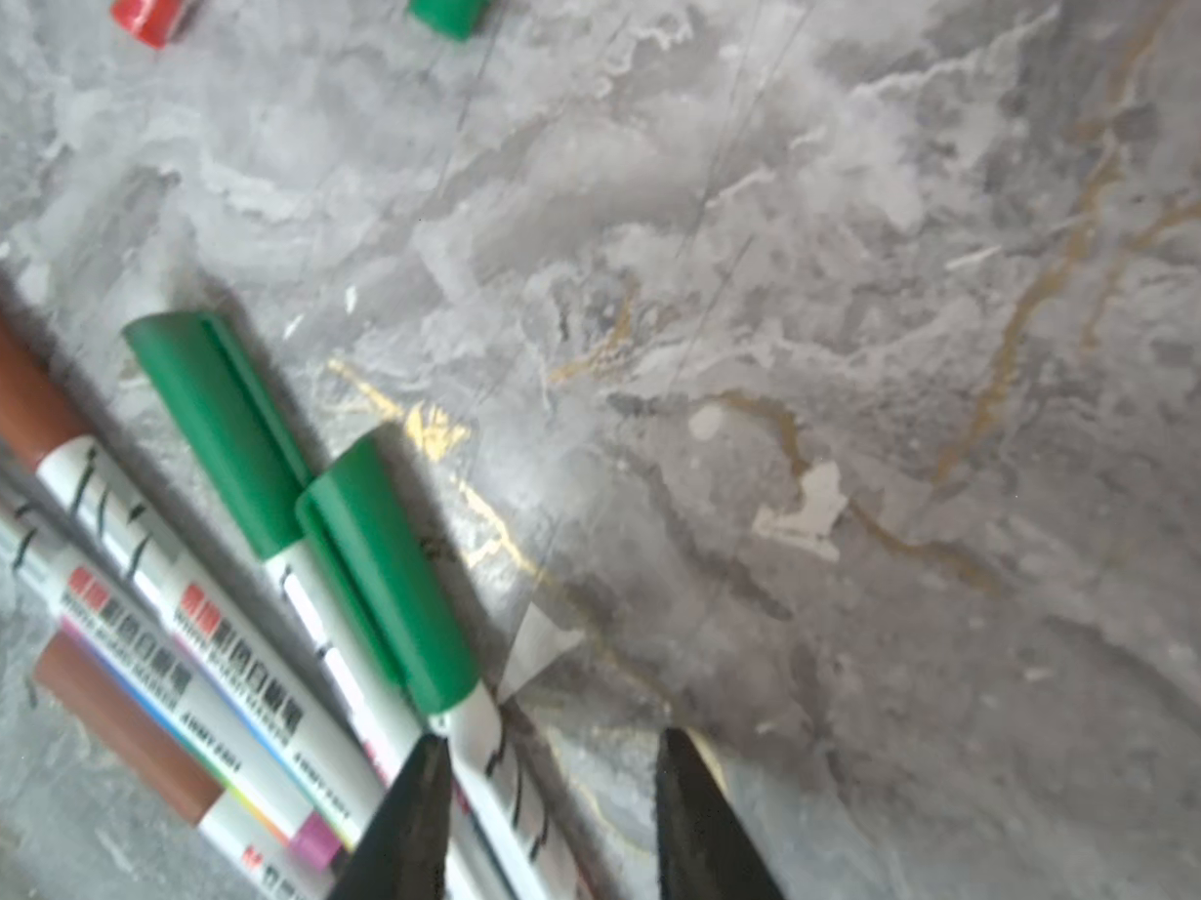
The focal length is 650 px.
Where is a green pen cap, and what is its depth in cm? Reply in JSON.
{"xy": [356, 510], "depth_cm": 9.9}
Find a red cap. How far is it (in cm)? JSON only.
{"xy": [148, 5], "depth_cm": 9.8}
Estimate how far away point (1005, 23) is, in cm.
7.8
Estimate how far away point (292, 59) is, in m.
0.101
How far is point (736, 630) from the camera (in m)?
0.099
